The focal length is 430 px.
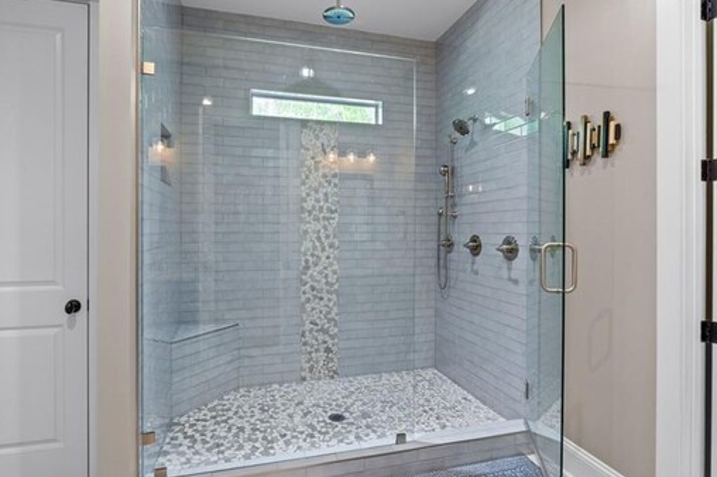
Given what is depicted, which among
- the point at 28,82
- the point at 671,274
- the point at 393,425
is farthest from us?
the point at 393,425

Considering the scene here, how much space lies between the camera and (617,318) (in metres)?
1.89

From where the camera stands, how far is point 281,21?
10.3 feet

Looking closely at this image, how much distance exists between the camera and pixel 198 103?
2.50 m

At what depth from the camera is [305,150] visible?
2.58m

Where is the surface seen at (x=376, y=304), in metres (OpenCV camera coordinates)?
(0.11, 0.41, 2.74)

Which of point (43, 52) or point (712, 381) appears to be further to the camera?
point (43, 52)

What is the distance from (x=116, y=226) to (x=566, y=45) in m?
2.24

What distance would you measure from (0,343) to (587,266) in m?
2.74

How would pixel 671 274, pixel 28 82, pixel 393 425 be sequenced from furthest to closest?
pixel 393 425
pixel 28 82
pixel 671 274

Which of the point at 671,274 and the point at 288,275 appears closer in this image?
the point at 671,274

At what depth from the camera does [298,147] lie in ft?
8.43

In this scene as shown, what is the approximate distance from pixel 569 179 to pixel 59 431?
273 cm

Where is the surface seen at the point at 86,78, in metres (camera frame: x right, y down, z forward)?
(-1.30, -0.76, 1.99)

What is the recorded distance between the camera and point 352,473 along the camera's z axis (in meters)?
2.05

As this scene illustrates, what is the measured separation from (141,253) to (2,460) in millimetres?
1202

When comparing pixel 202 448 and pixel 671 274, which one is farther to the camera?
pixel 202 448

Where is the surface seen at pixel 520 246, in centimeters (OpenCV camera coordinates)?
(96, 4, 257)

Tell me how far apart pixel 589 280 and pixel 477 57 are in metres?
1.74

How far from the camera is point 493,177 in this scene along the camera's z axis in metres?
2.82

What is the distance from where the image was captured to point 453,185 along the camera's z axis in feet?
10.7

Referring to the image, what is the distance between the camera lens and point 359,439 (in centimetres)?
224

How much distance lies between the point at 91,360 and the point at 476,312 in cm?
230
